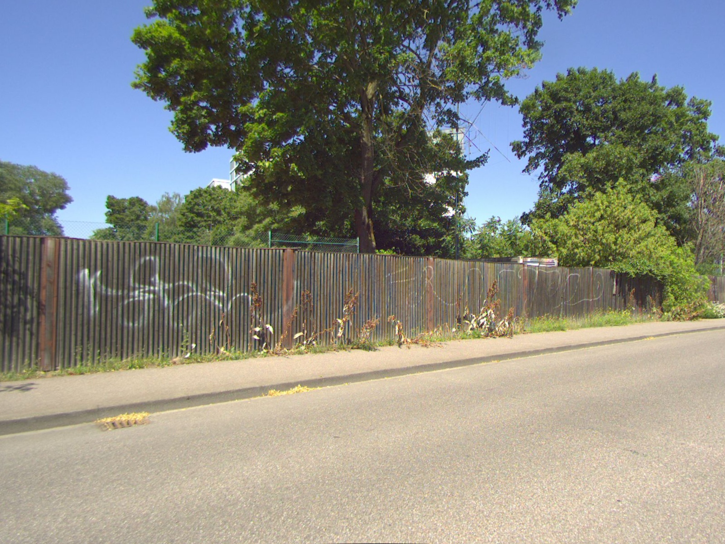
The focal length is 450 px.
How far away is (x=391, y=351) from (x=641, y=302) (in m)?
14.7

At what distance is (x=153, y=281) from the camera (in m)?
8.00

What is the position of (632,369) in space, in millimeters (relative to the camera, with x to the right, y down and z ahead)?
(4850, 1680, 7799)

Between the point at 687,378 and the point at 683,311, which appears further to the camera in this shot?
the point at 683,311

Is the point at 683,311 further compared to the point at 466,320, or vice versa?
the point at 683,311

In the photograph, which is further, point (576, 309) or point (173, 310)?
point (576, 309)

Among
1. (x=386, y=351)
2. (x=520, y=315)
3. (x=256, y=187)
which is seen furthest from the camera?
(x=256, y=187)

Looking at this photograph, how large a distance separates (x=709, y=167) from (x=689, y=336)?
17.7 m

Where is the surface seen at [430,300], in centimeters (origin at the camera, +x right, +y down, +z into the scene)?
(180, 73, 1166)

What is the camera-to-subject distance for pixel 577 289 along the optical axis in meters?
15.6

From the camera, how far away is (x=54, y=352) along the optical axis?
7.24m

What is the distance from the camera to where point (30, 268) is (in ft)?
23.3

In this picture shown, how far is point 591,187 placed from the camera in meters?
26.5

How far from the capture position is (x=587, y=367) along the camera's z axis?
802 cm

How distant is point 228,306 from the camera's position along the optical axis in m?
8.73

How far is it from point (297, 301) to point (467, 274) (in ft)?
17.4

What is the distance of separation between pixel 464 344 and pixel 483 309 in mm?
2696

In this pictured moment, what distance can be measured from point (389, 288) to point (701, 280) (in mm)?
16472

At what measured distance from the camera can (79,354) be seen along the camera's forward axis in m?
7.43

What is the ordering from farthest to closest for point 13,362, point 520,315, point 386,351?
point 520,315 → point 386,351 → point 13,362

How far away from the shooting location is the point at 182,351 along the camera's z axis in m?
8.17

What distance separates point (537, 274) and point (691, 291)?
34.2 ft

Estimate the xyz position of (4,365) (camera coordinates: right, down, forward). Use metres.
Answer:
(-5.34, 1.34, 6.88)
